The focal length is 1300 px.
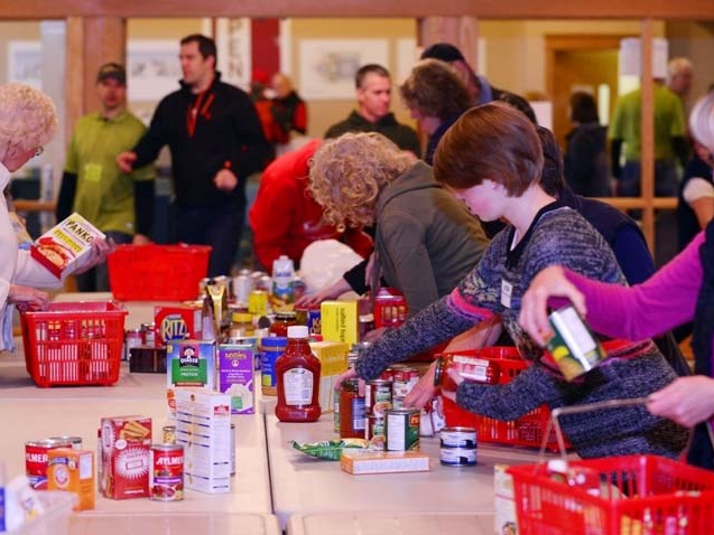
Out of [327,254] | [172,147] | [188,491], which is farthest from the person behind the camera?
[172,147]

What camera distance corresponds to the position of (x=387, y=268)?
14.4ft

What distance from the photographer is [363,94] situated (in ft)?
24.9

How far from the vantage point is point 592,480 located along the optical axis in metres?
2.18

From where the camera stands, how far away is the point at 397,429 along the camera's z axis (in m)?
3.03

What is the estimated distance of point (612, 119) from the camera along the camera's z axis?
8.94 meters

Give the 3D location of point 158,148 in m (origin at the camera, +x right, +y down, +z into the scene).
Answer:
(-1.18, -0.71, 7.71)

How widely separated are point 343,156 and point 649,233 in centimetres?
465

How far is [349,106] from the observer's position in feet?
43.1

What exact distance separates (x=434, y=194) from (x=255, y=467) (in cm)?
153

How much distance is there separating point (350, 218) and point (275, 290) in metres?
0.99

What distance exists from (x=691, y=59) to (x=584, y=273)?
647 centimetres

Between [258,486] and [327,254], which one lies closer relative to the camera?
[258,486]

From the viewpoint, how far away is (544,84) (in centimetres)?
1215

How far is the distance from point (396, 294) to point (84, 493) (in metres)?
2.16

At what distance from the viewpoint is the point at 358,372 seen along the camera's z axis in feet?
10.8

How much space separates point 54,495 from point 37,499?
9 centimetres

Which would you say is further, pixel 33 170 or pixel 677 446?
pixel 33 170

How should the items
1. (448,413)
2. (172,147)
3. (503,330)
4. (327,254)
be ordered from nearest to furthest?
(448,413), (503,330), (327,254), (172,147)

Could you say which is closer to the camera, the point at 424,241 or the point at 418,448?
the point at 418,448

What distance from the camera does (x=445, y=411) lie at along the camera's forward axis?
129 inches

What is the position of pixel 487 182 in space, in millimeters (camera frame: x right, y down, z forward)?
(284, -185, 2848)

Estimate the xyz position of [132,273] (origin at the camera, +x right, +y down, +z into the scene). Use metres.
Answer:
(-0.99, 0.03, 5.72)
